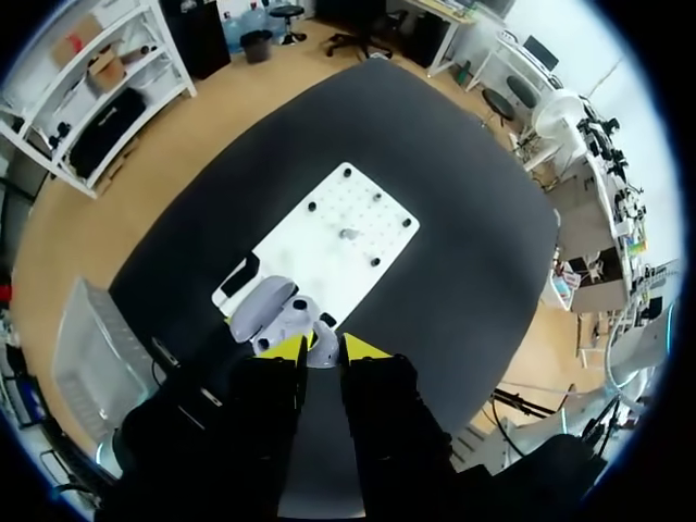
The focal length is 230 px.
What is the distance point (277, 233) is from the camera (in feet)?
1.063

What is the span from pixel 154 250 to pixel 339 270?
31.4 cm

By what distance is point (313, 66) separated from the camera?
1.404 meters

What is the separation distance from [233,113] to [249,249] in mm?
1442

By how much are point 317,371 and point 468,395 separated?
0.905ft

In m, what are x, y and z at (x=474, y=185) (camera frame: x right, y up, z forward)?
(0.281, 0.137, 0.381)

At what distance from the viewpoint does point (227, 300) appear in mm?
297

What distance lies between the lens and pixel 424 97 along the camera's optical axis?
425mm

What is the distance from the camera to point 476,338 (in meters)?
0.321

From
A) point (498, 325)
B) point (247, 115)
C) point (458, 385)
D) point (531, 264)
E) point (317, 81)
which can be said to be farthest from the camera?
point (317, 81)

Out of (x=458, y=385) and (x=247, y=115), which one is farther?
(x=247, y=115)

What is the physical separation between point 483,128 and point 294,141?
46.9cm

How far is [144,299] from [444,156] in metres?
0.612

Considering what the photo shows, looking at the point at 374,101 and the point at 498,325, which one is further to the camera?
the point at 374,101

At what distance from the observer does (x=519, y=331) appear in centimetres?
33.0

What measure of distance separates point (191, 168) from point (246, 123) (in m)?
0.448

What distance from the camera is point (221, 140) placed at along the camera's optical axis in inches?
47.29

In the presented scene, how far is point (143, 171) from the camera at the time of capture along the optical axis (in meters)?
1.120

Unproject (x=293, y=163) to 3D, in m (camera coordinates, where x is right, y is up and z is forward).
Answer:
(-0.065, 0.148, 0.354)

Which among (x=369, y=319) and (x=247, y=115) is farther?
(x=247, y=115)

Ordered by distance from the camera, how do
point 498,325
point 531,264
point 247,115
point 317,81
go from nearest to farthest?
point 498,325 → point 531,264 → point 247,115 → point 317,81

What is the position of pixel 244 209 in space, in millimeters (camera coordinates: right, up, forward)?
(-137, 69, 333)

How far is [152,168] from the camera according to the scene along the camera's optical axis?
113.1 cm
